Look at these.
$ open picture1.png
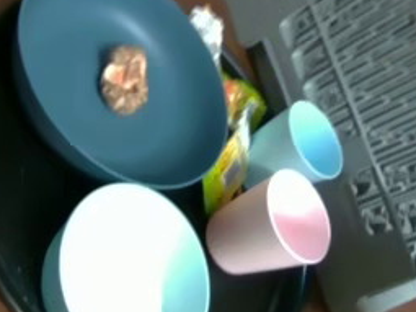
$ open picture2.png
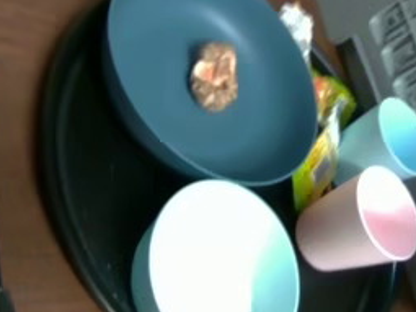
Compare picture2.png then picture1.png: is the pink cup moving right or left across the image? Left.
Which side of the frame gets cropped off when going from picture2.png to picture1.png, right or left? Left.
